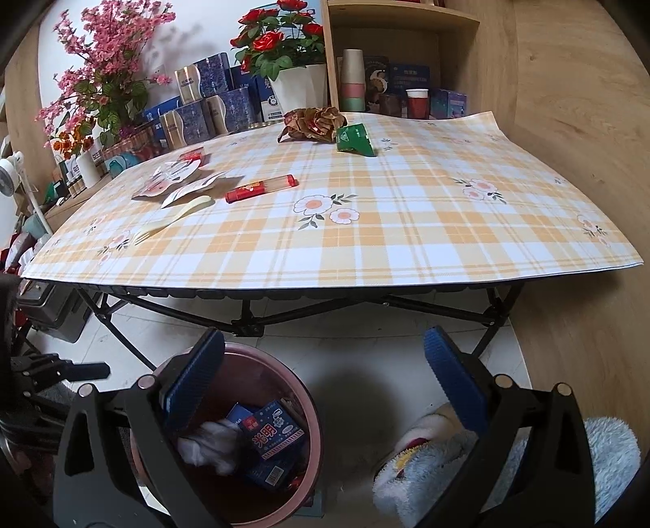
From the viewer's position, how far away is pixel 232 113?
0.759m

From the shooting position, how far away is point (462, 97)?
0.563m

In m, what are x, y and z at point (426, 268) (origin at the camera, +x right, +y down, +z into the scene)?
(0.070, 0.006, 0.164)

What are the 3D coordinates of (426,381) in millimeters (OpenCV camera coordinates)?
(255, 307, 542)

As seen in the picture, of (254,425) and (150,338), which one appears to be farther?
(150,338)

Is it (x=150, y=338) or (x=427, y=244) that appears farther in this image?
(x=150, y=338)

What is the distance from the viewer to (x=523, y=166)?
0.317m

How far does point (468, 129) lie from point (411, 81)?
1.174ft

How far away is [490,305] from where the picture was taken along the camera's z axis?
334 mm

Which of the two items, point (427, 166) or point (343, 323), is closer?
point (427, 166)

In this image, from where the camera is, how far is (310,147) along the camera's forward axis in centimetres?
40.0

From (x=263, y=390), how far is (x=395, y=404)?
349 mm

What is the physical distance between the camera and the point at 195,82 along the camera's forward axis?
65.1 centimetres

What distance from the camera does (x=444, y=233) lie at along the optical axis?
192 millimetres

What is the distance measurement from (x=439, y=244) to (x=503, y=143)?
0.479 m

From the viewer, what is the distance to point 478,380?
0.065 meters

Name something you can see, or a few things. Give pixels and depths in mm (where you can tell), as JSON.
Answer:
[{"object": "bin", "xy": [309, 407], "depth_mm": 235}, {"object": "red tube", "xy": [260, 189], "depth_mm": 271}, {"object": "checked table", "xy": [365, 227], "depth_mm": 207}, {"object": "fluffy slipper", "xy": [426, 455]}, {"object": "pale fork", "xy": [174, 217], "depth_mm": 260}, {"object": "wooden shelf", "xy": [386, 53], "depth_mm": 662}]

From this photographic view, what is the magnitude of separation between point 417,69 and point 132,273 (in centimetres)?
98.4
